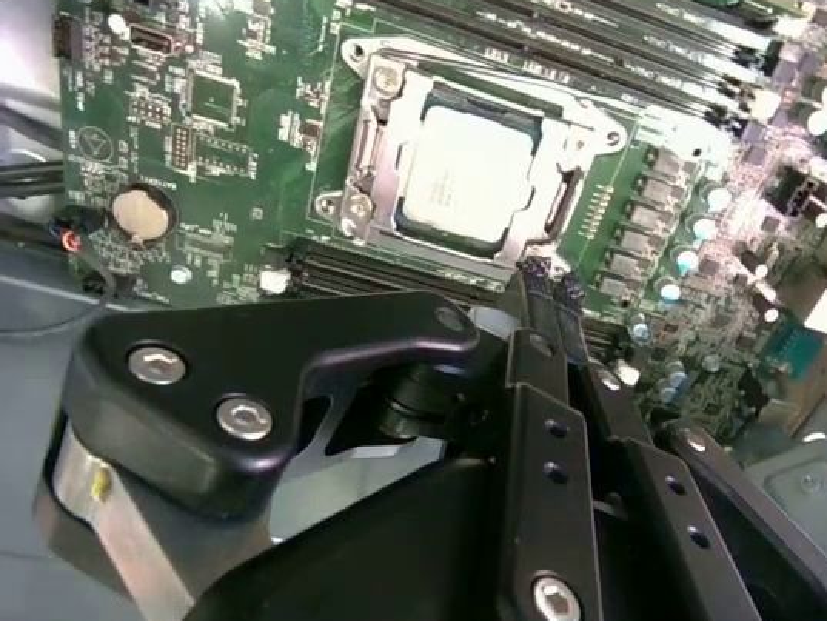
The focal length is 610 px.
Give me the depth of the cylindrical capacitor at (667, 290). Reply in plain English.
24.5cm or so.
